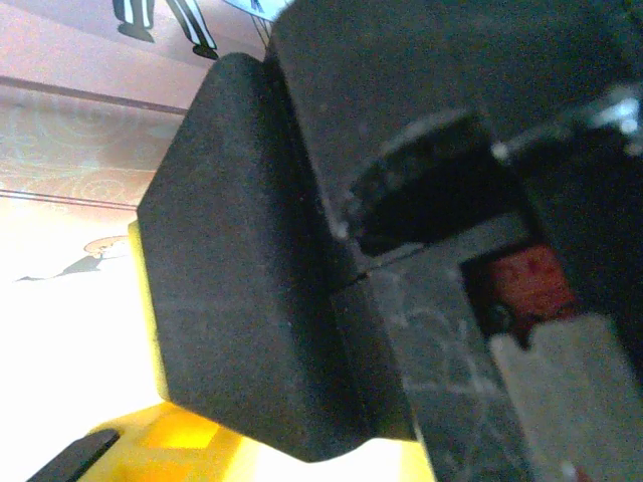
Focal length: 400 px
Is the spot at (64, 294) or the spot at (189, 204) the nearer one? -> spot at (189, 204)
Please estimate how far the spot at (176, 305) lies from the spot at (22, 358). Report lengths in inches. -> 3
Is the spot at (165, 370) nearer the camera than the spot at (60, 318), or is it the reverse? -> spot at (165, 370)
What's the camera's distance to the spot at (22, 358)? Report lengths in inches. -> 5
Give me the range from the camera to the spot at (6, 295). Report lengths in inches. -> 4
